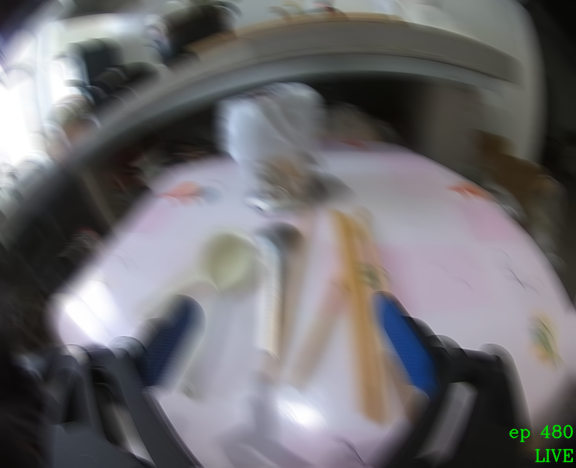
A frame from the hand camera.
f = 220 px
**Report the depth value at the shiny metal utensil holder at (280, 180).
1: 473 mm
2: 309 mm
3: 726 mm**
2: 309 mm

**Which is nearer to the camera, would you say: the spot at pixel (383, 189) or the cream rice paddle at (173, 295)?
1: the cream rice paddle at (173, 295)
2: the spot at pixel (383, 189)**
1: the cream rice paddle at (173, 295)

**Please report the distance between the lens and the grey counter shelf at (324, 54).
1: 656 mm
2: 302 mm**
2: 302 mm

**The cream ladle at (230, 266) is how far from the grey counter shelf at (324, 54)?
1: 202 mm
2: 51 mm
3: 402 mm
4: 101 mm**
3: 402 mm

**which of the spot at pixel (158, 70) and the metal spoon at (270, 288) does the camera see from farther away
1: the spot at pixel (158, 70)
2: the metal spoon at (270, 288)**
1: the spot at pixel (158, 70)

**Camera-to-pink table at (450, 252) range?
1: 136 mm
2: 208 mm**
2: 208 mm

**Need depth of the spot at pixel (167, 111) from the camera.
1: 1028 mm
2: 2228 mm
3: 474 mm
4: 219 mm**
3: 474 mm

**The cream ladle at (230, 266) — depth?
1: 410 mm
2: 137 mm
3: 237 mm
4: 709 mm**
3: 237 mm

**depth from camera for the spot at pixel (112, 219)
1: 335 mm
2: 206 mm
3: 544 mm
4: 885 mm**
4: 885 mm

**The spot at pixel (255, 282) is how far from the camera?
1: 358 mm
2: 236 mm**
2: 236 mm

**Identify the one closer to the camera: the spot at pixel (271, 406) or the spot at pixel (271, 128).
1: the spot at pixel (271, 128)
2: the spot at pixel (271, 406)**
2: the spot at pixel (271, 406)

